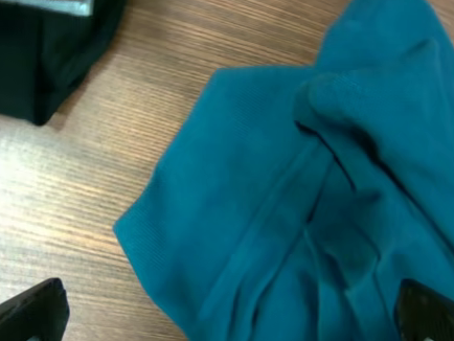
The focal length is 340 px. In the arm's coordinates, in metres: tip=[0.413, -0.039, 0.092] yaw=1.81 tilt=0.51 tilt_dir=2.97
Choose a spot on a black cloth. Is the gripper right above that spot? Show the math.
Black cloth: at (6, 64)
Where the gripper would land: (194, 237)
Gap right in the image ≈ -0.085 m
Gap up in the image ≈ 0.081 m
Image right, in the arm's axes = (cos(yaw), sin(yaw)) = (cos(1.81), sin(1.81)) = (-0.237, 0.972)
Image up, in the arm's axes = (-sin(yaw), cos(yaw)) = (-0.972, -0.237)
Move = gap right · image right + gap up · image up = -0.085 · (-0.237, 0.972) + 0.081 · (-0.972, -0.237) = (-0.059, -0.102) m
Target = tip + move = (0.413, -0.039) + (-0.059, -0.102) = (0.354, -0.141) m
Distance to move = √((-0.059)² + (-0.102)²) = 0.118 m
Lined up (within 0.02 m)? 0.118 ≥ 0.02, so no
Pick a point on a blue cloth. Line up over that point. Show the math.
Blue cloth: at (350, 179)
Where the gripper would land: (194, 237)
Gap right in the image ≈ 0.096 m
Gap up in the image ≈ 0.033 m
Image right, in the arm's axes = (cos(yaw), sin(yaw)) = (cos(1.81), sin(1.81)) = (-0.237, 0.972)
Image up, in the arm's axes = (-sin(yaw), cos(yaw)) = (-0.972, -0.237)
Move = gap right · image right + gap up · image up = 0.096 · (-0.237, 0.972) + 0.033 · (-0.972, -0.237) = (-0.055, 0.085) m
Target = tip + move = (0.413, -0.039) + (-0.055, 0.085) = (0.358, 0.046) m
Distance to move = √((-0.055)² + 0.085²) = 0.101 m
Already lined up (within 0.02 m)? 0.101 ≥ 0.02, so no
